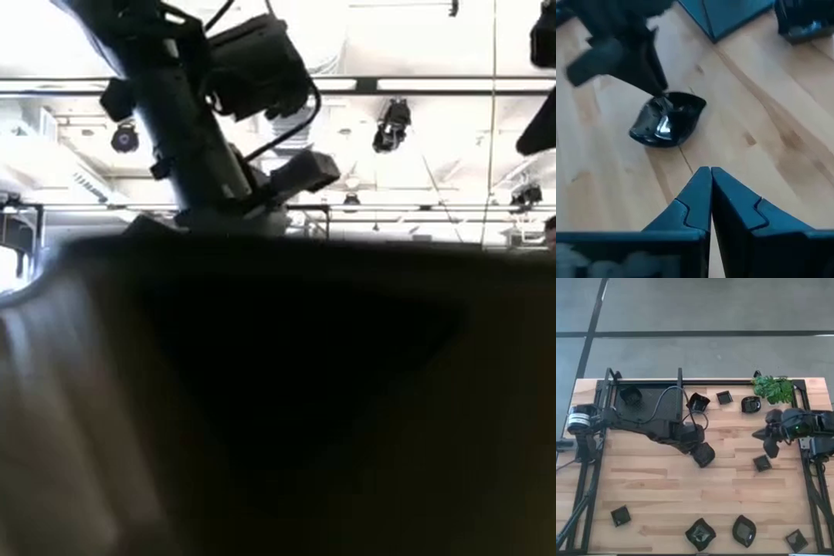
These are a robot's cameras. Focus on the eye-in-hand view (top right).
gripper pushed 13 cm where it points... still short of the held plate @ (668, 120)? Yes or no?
Yes
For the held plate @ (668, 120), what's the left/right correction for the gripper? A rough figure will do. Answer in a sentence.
Measured left/right from the fingertips, the held plate @ (668, 120) sits 4 cm left.
